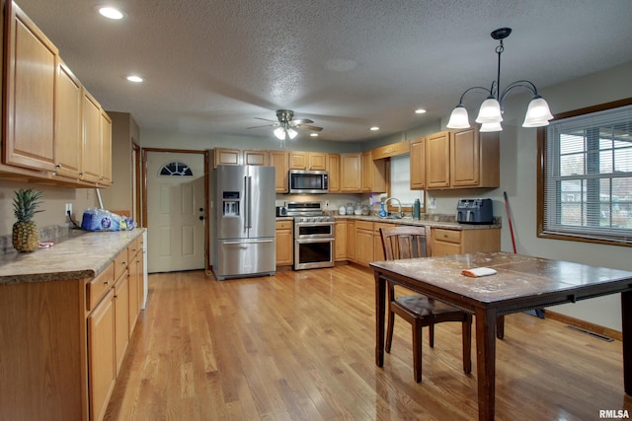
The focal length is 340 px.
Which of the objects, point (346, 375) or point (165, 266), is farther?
point (165, 266)

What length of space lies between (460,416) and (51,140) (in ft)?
8.91

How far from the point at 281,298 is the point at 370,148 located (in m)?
3.69

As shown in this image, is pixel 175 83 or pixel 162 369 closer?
pixel 162 369

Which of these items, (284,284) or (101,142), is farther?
(284,284)

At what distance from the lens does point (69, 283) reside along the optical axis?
1401mm

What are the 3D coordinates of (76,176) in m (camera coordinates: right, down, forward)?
(-1.66, -0.23, 2.33)

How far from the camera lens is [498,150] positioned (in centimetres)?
382

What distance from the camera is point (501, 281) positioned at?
183 centimetres

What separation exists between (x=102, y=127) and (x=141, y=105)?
918 millimetres

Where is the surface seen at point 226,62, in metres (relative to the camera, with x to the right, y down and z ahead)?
(-0.73, -1.22, 2.76)

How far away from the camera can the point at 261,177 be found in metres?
5.08

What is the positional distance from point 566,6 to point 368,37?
1.15m

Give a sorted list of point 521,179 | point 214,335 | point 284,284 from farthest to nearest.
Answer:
point 284,284, point 521,179, point 214,335

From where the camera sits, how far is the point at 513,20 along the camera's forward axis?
211 cm

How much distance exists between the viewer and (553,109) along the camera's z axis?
10.9ft

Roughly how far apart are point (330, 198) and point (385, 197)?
107 centimetres

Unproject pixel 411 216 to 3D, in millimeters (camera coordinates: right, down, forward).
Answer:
(1501, 93, 5297)

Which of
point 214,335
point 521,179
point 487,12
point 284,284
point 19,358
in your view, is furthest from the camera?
point 284,284

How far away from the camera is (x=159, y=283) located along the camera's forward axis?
15.6 feet

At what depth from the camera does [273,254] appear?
5.17 m

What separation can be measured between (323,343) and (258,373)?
2.11 ft

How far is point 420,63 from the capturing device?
2777 millimetres
